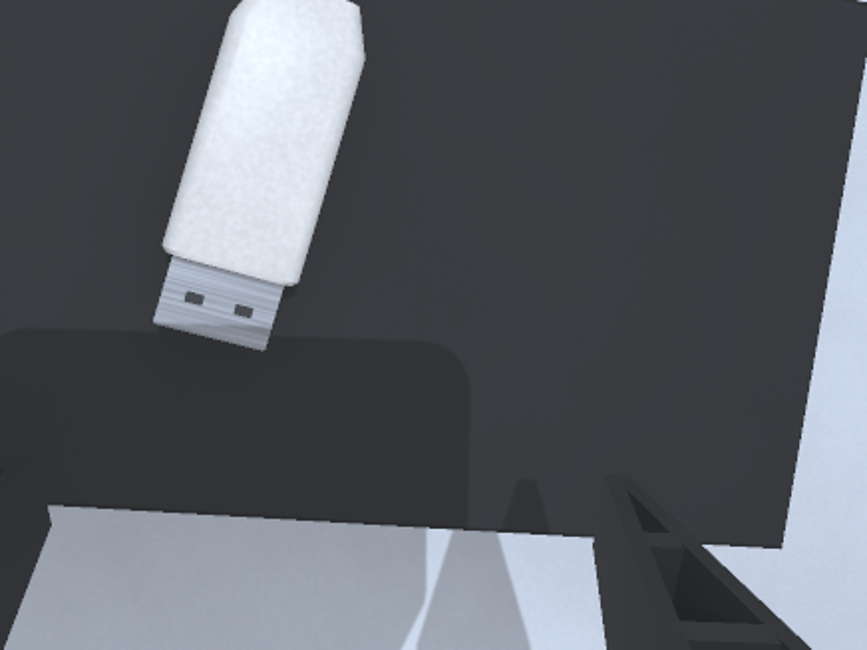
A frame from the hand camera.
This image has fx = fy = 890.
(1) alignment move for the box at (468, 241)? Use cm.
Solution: right 1.7; up 1.2
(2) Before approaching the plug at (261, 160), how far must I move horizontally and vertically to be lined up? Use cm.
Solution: left 0.9; up 2.9
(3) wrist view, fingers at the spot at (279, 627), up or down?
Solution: down
